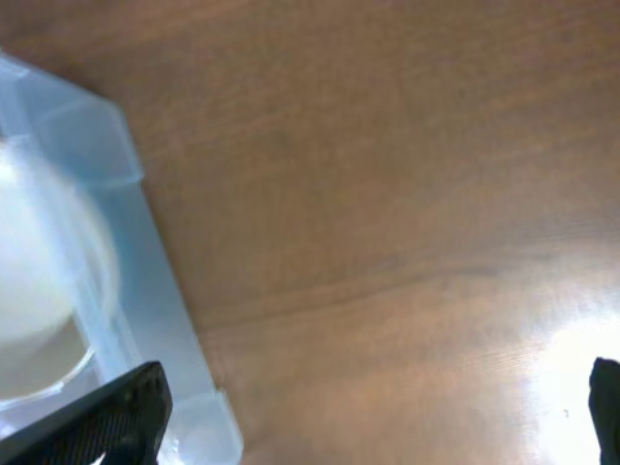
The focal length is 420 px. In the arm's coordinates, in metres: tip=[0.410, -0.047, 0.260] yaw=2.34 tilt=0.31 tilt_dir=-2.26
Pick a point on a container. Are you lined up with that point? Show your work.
Container: at (84, 140)
Where the gripper would land: (382, 235)
Offset right in the image ≈ -0.236 m
Offset up in the image ≈ 0.078 m
Image right, in the arm's axes = (cos(yaw), sin(yaw)) = (cos(2.34), sin(2.34)) = (-0.696, 0.718)
Image up, in the arm's axes = (-sin(yaw), cos(yaw)) = (-0.718, -0.696)
Move = offset right * image right + offset up * image up = -0.236 * (-0.696, 0.718) + 0.078 * (-0.718, -0.696) = (0.108, -0.224) m
New position = tip + move = (0.410, -0.047) + (0.108, -0.224) = (0.518, -0.271) m
Length of the move = sqrt(0.108^2 + (-0.224)^2) = 0.249 m
Lined up (within 0.02 m)? 0.249 >= 0.02, so no
